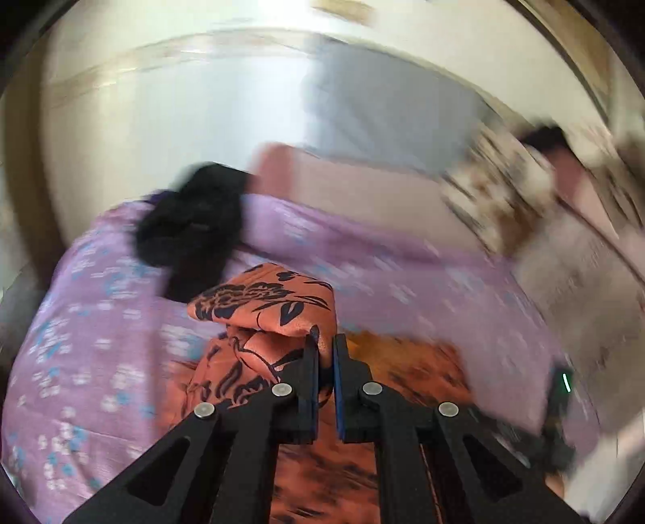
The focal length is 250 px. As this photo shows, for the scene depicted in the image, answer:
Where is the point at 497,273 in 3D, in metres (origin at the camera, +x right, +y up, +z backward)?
(0.576, 0.013, -0.660)

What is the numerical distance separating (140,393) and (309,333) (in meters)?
0.312

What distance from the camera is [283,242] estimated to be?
0.533 m

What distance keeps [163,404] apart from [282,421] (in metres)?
0.297

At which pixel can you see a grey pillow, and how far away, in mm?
(387, 117), 557 mm

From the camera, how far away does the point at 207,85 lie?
504 millimetres

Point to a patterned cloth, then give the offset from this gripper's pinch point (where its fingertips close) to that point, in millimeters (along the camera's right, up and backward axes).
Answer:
[504, 193], offset (584, 301, -466)

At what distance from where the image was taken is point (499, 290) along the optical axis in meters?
0.595

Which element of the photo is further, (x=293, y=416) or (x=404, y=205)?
(x=404, y=205)

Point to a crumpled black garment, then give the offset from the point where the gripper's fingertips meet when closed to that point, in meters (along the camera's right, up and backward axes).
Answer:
(194,233), offset (-0.245, 0.118, -0.297)

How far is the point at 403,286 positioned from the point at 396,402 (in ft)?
1.619

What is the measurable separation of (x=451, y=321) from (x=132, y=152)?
105.8 centimetres

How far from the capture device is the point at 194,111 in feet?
1.799

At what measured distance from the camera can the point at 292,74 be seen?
20.84 inches

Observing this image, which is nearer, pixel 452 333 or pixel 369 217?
pixel 452 333

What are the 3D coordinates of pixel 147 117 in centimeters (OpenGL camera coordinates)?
(-55.0, 50.5, -51.4)

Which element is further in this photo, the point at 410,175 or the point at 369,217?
the point at 410,175

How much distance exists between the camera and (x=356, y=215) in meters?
0.538

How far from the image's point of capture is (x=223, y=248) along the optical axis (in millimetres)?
467

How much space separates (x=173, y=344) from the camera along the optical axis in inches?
12.90
